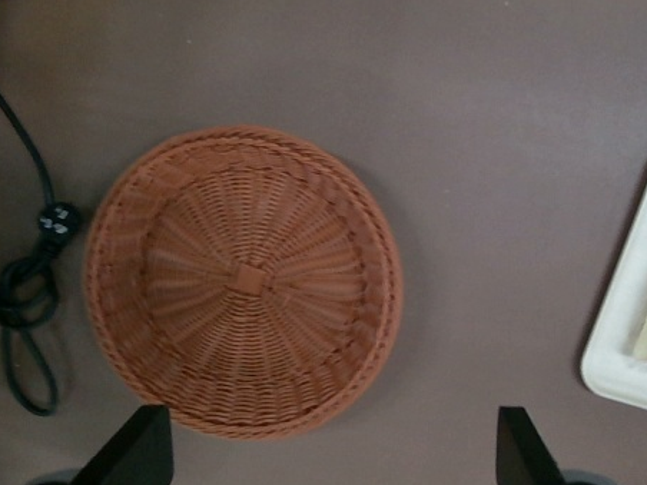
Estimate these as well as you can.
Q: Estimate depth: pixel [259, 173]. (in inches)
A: 21.2 in
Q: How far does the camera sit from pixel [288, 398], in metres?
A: 0.559 m
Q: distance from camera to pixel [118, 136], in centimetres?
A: 56.7 cm
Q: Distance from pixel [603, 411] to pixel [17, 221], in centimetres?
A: 63.1 cm
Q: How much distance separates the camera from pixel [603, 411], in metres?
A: 0.551 m
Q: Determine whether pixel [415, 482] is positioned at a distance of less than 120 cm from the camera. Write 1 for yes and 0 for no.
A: 1
